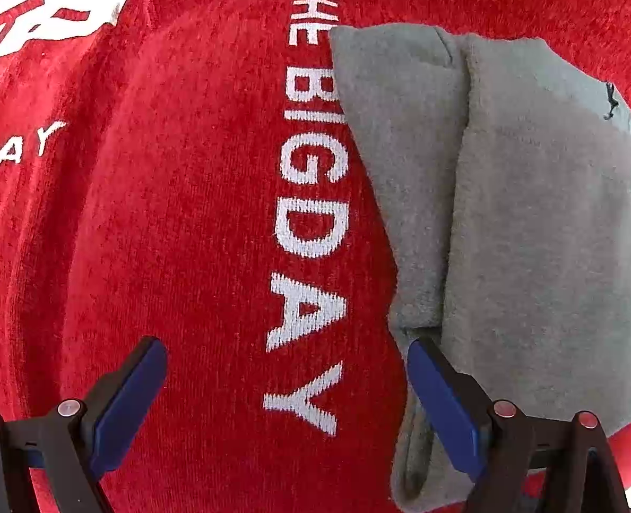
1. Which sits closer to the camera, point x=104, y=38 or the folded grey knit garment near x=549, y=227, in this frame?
folded grey knit garment near x=549, y=227
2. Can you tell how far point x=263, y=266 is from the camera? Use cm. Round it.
14
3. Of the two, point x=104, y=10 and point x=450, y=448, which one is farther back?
point x=104, y=10
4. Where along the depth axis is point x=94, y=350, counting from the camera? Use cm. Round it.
14
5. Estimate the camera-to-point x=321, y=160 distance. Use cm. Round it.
15
